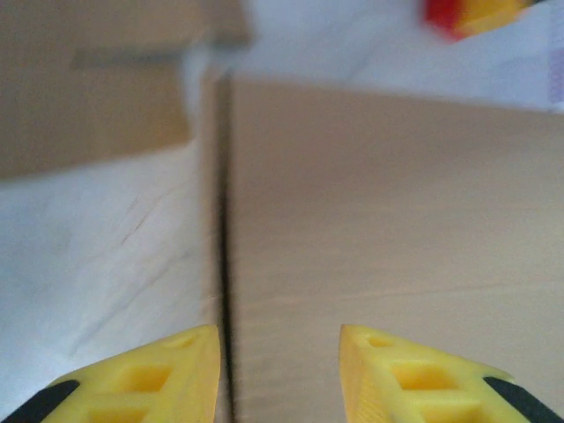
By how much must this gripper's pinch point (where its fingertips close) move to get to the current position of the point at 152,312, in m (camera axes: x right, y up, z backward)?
(-0.068, -0.019, -0.094)

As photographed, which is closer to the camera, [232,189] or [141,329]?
[141,329]

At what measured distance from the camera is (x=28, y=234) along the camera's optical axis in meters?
0.15

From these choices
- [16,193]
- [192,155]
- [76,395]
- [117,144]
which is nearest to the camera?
[76,395]

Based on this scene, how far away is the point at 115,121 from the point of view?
0.546 feet

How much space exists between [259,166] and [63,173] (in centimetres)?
10.6

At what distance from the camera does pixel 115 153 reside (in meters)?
0.17

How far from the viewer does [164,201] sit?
7.32 inches

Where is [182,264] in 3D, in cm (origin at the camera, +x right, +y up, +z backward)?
(-5.3, -2.9, -19.5)

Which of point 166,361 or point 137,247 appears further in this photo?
point 137,247

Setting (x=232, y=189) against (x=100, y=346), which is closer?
(x=100, y=346)

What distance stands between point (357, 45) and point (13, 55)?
22.2 cm

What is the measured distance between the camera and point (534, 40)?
48.3 centimetres

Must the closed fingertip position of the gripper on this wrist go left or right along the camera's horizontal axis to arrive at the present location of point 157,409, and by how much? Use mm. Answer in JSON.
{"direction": "left", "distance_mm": 20}

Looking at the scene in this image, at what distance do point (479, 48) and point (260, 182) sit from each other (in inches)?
13.39

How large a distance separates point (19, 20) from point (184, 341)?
15.3 centimetres

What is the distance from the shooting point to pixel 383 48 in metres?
0.29

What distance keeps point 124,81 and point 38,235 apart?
0.08 meters

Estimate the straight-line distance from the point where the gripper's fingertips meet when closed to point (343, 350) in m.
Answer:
0.02

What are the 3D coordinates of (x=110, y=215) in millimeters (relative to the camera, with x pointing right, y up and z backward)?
(-82, -1, -170)

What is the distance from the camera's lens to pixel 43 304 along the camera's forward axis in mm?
156

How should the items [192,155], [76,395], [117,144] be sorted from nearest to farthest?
[76,395], [117,144], [192,155]

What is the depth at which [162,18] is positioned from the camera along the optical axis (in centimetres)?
17.8

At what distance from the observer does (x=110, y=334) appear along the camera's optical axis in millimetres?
174

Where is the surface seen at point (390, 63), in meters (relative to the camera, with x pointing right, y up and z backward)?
(0.097, 0.127, -0.293)

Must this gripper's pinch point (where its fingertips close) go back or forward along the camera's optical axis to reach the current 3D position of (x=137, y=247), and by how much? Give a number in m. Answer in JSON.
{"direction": "forward", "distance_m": 0.086}

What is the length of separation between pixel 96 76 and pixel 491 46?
438 millimetres
